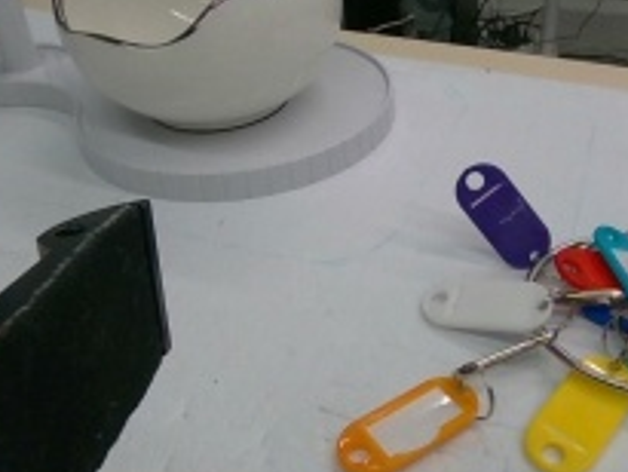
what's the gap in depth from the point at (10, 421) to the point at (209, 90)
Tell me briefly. Roughly 23.0 centimetres.
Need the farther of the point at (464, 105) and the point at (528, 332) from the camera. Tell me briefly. The point at (464, 105) is further.
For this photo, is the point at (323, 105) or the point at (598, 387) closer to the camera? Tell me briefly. The point at (598, 387) is closer to the camera.
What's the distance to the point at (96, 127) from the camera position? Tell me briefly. It's 35.0 centimetres away.
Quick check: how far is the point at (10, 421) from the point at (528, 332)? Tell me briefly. I get 18.4 centimetres.
